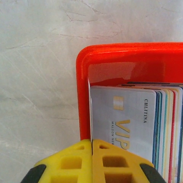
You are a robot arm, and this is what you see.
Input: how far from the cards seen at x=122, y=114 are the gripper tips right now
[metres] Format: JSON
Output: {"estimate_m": 0.030}
